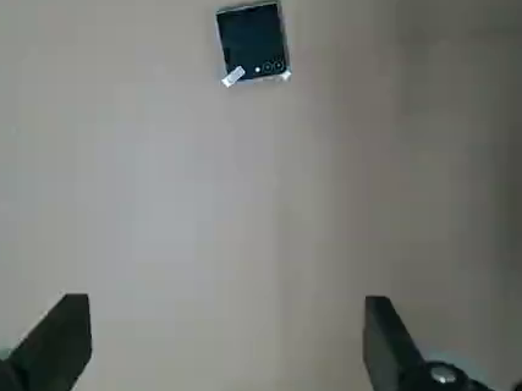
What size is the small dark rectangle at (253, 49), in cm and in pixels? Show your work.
Actual size ~ 8.4 cm
Opposite edges: (247, 5), (258, 77)
Apparent size = sqrt((258 - 247)**2 + (77 - 5)**2) = 73 px
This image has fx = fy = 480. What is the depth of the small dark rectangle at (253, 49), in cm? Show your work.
Distance = focal length * actual size / apparent size = 480 * 8.4 / 73 = 55.2 cm
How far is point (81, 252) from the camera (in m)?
0.608
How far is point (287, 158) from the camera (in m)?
0.585
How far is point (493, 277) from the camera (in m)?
0.610
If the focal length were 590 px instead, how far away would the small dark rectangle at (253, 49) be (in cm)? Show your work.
Distance = focal length * actual size / apparent size = 590 * 8.4 / 73 = 67.9 cm
